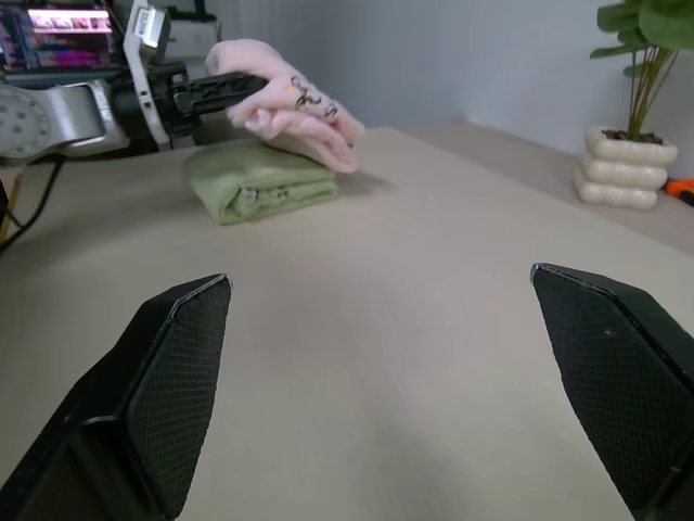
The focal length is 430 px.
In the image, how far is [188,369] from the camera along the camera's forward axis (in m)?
0.07

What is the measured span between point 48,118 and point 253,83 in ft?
0.61

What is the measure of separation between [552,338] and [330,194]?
1.477ft

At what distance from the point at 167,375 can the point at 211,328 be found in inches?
0.86

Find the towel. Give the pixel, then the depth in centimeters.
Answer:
[288,102], 43.8 centimeters

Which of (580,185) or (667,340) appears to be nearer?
(667,340)

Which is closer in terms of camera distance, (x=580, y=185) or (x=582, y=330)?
(x=582, y=330)

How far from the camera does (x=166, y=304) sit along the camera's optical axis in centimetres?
7.4

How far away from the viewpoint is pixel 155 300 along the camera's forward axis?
7.7cm

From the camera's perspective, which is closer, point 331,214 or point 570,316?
point 570,316

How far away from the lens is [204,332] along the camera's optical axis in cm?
8.3

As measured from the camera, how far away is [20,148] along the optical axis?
348 mm

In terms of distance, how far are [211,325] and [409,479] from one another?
164 millimetres

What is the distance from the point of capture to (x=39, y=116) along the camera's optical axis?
1.166 ft

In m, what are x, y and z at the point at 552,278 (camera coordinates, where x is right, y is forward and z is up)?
(0.045, 0.092, -0.004)

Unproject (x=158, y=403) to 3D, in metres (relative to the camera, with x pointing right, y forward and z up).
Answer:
(-0.027, 0.063, -0.021)

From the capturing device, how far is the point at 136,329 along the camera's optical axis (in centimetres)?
6.9

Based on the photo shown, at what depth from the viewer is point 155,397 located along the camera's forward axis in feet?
0.20
